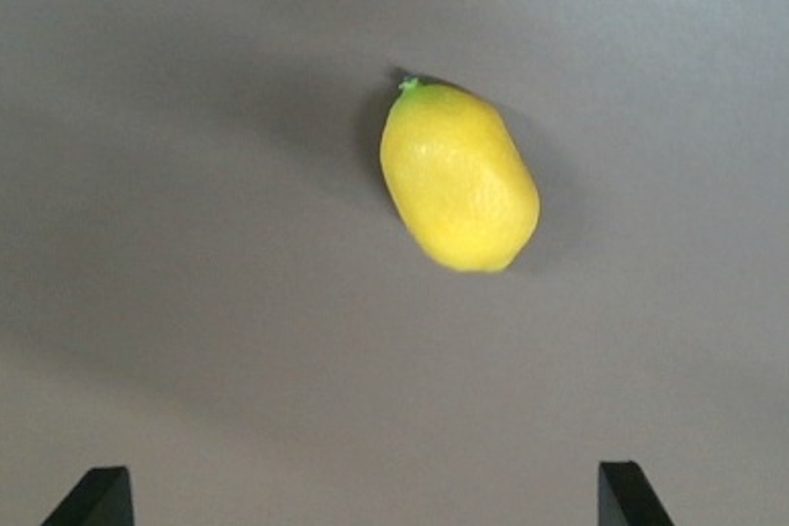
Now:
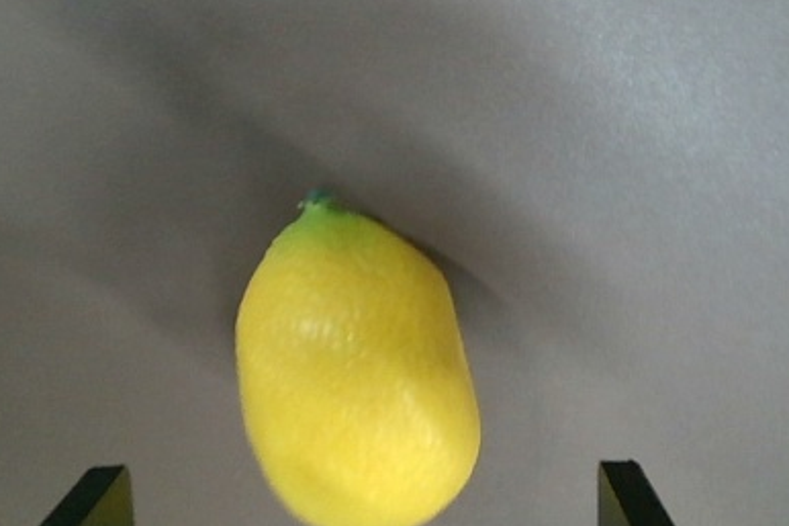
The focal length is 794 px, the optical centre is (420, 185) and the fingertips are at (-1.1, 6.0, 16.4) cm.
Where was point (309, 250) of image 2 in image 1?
[414, 106]
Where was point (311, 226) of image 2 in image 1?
[411, 94]
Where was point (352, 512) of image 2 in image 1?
[471, 247]
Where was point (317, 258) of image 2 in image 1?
[420, 110]
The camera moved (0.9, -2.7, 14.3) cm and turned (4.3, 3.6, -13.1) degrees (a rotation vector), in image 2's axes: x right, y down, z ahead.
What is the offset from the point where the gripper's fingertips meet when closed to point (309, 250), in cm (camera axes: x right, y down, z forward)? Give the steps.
Same point in image 1: (414, 106)
Lens distortion: small
With the camera's turn undone = (414, 106) rotated by (-4.3, -3.6, 13.1) degrees = (376, 160)
Parallax in y = 160 − 250 = -90 px
Pixels from centre = 160 − 185 = -25 px
Depth = (focal length × move down − pixels from centre × move ahead) ÷ parallax = (794 × (-2.7) − (-25) × 14.3) ÷ (-90) = (-2143.8 − (-357.5)) ÷ (-90) = -1786.3 ÷ (-90) = 19.8 cm
Right of the camera = (x − centre x) × depth ÷ focal length = (309 − 420) × 19.8 ÷ 794 = -2.8 cm
Down from the camera = (y − centre y) × depth ÷ focal length = (250 − 185) × 19.8 ÷ 794 = 1.6 cm
From the fingertips = (right, down, depth) − fingertips = (-2.8, 1.6, 19.8) − (-1.1, 6.0, 16.4) = (-1.7, -4.4, 3.4) cm
Between the fingers? no
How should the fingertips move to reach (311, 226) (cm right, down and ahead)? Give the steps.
Same point in image 1: (411, 94)
Lens distortion: small
With the camera's turn undone = (411, 94) rotated by (-4.3, -3.6, 13.1) degrees = (376, 148)
Parallax in y = 148 − 226 = -78 px
Pixels from centre = 148 − 185 = -37 px
Depth = (focal length × move down − pixels from centre × move ahead) ÷ parallax = (794 × (-2.7) − (-37) × 14.3) ÷ (-78) = (-2143.8 − (-529.1)) ÷ (-78) = -1614.7 ÷ (-78) = 20.7 cm
Right of the camera = (x − centre x) × depth ÷ focal length = (311 − 420) × 20.7 ÷ 794 = -2.8 cm
Down from the camera = (y − centre y) × depth ÷ focal length = (226 − 185) × 20.7 ÷ 794 = 1.1 cm
From the fingertips = (right, down, depth) − fingertips = (-2.8, 1.1, 20.7) − (-1.1, 6.0, 16.4) = (-1.7, -4.9, 4.3) cm
Between the fingers? no
